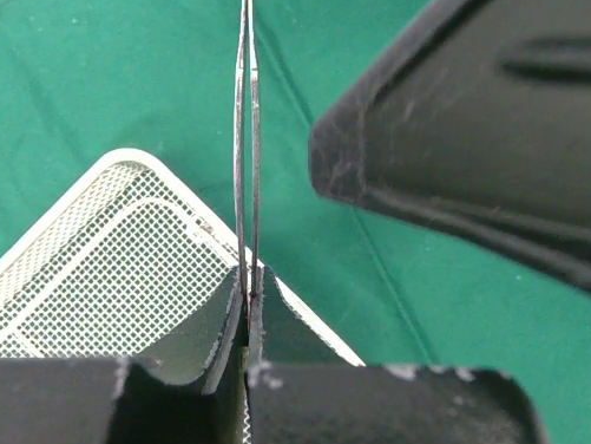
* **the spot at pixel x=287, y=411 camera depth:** 0.031 m
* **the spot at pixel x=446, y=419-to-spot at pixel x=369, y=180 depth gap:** 0.045 m
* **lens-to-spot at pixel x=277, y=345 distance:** 0.083 m
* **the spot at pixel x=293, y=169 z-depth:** 0.351 m
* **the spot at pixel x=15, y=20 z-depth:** 0.335 m
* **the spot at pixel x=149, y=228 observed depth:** 0.345 m
